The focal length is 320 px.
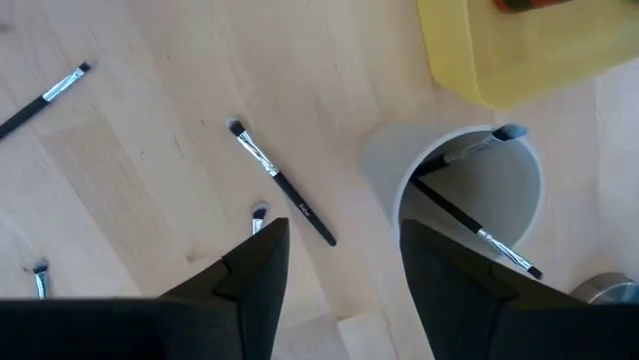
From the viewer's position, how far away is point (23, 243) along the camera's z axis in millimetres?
243

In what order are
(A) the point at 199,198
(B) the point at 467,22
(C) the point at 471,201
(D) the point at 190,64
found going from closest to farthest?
1. (B) the point at 467,22
2. (C) the point at 471,201
3. (D) the point at 190,64
4. (A) the point at 199,198

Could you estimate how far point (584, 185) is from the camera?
1.009 ft

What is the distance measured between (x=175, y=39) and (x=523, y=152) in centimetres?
22.2

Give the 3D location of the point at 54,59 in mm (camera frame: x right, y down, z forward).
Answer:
(-172, -77, 210)

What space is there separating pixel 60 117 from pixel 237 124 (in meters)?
0.119

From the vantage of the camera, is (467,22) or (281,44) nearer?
(467,22)

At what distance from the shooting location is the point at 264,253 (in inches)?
3.05

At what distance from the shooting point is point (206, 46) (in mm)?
221

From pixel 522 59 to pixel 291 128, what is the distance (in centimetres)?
19.5

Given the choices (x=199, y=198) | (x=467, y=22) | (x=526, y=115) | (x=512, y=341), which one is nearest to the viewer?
(x=512, y=341)

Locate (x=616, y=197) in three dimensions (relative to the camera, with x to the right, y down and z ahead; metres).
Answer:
(0.295, 0.020, 0.318)

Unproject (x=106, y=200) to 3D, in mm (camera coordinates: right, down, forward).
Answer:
(-160, 18, 243)

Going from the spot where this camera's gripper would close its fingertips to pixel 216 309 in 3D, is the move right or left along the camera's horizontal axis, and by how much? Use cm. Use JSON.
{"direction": "left", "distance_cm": 2.7}

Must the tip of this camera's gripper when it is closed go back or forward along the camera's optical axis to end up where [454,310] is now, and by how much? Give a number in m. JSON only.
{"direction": "back", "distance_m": 0.036}

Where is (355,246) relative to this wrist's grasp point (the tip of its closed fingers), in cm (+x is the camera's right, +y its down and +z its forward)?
(2.3, 4.3, 17.9)

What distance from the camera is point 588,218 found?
0.321 meters

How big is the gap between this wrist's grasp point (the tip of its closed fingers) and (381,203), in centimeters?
8.2

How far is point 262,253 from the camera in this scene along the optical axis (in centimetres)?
7.7

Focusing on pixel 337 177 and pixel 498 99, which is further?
pixel 337 177

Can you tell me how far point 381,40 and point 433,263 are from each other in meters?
0.199

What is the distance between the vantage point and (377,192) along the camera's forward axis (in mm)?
201

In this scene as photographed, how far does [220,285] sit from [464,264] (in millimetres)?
53

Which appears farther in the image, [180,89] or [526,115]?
[526,115]

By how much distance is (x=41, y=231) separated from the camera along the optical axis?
0.242m

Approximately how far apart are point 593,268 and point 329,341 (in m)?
0.290

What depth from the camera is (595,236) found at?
32.9 centimetres
